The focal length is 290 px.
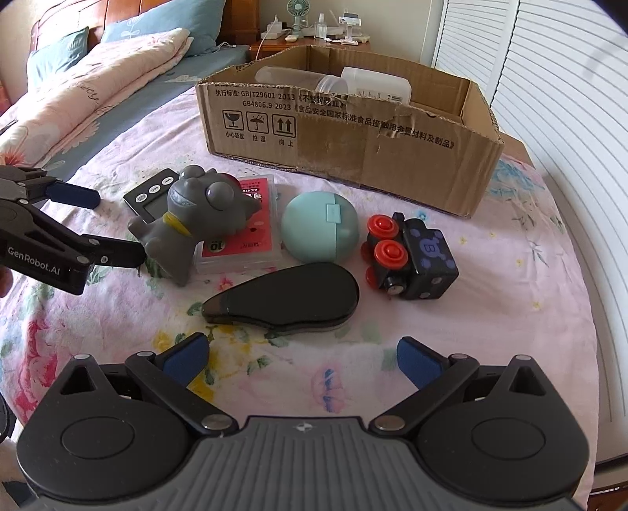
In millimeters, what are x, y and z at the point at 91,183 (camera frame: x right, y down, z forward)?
(-229, -92, 246)

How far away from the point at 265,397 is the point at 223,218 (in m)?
0.102

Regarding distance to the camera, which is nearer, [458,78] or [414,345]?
[414,345]

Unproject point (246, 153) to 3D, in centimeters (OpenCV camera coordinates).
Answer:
(-5.2, -10.5, 24.8)

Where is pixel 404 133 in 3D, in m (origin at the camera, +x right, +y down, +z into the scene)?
(0.070, -0.094, 0.180)

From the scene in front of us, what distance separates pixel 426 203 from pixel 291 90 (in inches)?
5.31

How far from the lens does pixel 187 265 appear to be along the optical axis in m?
0.165

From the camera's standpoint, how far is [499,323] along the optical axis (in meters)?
0.158

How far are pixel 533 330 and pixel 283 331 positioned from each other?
0.169 m

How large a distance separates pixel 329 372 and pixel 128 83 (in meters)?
0.975

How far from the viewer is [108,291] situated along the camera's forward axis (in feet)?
0.556

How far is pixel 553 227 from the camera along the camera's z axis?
21.6cm

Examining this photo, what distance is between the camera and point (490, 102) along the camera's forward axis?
0.558m

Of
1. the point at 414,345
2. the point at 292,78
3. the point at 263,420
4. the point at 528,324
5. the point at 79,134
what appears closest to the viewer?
the point at 263,420

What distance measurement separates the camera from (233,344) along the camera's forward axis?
0.500 ft

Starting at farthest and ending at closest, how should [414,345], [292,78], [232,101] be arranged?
[292,78], [232,101], [414,345]

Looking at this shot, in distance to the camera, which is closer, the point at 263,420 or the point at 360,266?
the point at 263,420

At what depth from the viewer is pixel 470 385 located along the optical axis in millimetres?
76

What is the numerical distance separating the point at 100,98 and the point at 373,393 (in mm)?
894

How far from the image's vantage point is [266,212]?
0.198 m

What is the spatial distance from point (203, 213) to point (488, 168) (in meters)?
0.191

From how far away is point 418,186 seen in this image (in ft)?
0.676

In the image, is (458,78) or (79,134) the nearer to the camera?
(458,78)
